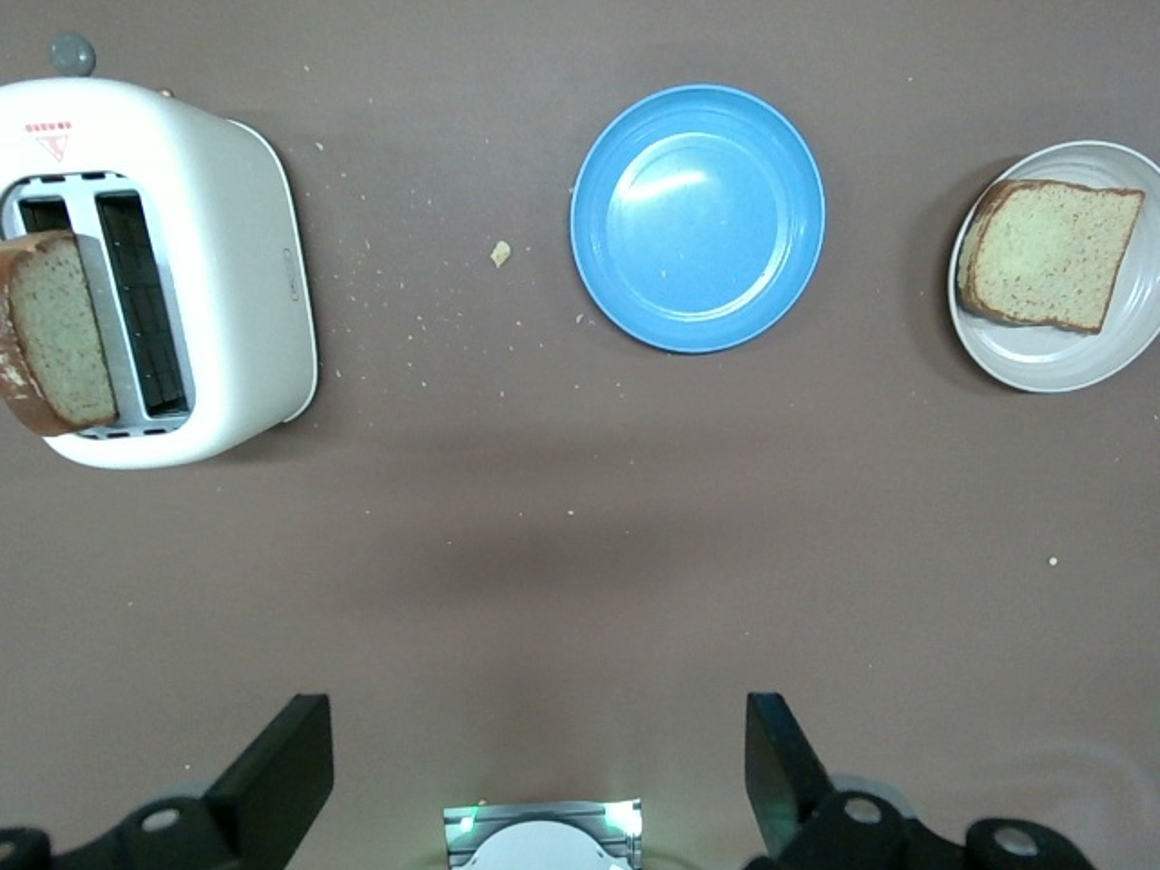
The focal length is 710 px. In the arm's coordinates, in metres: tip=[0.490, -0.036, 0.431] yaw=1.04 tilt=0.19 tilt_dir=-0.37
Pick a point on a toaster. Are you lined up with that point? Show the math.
Toaster: at (171, 191)
Where the gripper would land: (556, 376)
Error right in the image ~ -0.210 m
Error up in the image ~ 0.141 m
Image right, in the arm's axes = (cos(yaw), sin(yaw)) = (cos(1.04), sin(1.04)) = (0.506, 0.862)
Image up, in the arm's axes = (-sin(yaw), cos(yaw)) = (-0.862, 0.506)
Move = error right * image right + error up * image up = -0.210 * (0.506, 0.862) + 0.141 * (-0.862, 0.506) = (-0.228, -0.110) m
New position = tip + move = (0.490, -0.036) + (-0.228, -0.110) = (0.262, -0.146) m
Distance to move = sqrt((-0.228)**2 + (-0.110)**2) = 0.253 m
Lined up (within 0.02 m)? 0.253 >= 0.02, so no
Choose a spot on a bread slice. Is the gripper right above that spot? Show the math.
Bread slice: at (55, 372)
Where the gripper would land: (556, 376)
Error right in the image ~ -0.261 m
Error up in the image ~ 0.048 m
Image right, in the arm's axes = (cos(yaw), sin(yaw)) = (cos(1.04), sin(1.04)) = (0.506, 0.862)
Image up, in the arm's axes = (-sin(yaw), cos(yaw)) = (-0.862, 0.506)
Move = error right * image right + error up * image up = -0.261 * (0.506, 0.862) + 0.048 * (-0.862, 0.506) = (-0.173, -0.201) m
New position = tip + move = (0.490, -0.036) + (-0.173, -0.201) = (0.317, -0.237) m
Distance to move = sqrt((-0.173)**2 + (-0.201)**2) = 0.265 m
Lined up (within 0.02 m)? 0.265 >= 0.02, so no
